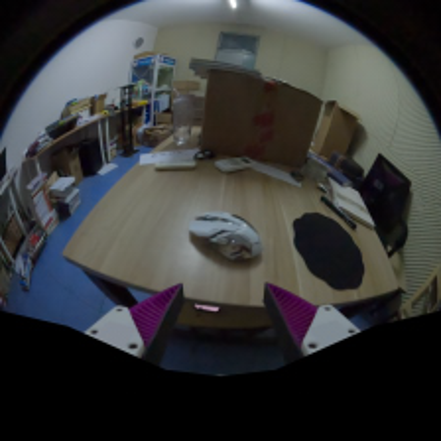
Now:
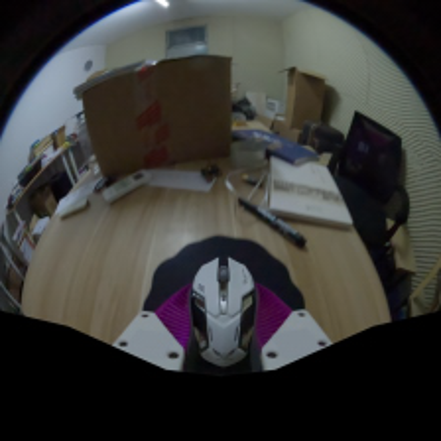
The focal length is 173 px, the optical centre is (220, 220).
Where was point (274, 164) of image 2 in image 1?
[332, 182]
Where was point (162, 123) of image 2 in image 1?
[270, 128]
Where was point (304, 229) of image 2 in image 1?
[353, 222]
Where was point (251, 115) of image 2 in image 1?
hidden
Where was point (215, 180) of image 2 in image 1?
[302, 181]
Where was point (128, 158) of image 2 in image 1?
[233, 143]
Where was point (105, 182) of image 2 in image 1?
[208, 154]
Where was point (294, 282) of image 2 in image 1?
[355, 243]
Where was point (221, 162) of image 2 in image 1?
[298, 170]
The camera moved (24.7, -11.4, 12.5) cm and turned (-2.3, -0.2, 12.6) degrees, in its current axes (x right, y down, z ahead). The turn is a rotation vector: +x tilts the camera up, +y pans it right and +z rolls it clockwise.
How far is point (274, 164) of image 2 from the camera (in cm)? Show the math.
Match in image 1: (332, 182)
Lens distortion: too large to triangulate
Depth by eye ≈ 41.4 cm
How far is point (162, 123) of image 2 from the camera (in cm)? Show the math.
Match in image 1: (270, 128)
Lens distortion: too large to triangulate
Depth by eye ≈ 37.3 cm
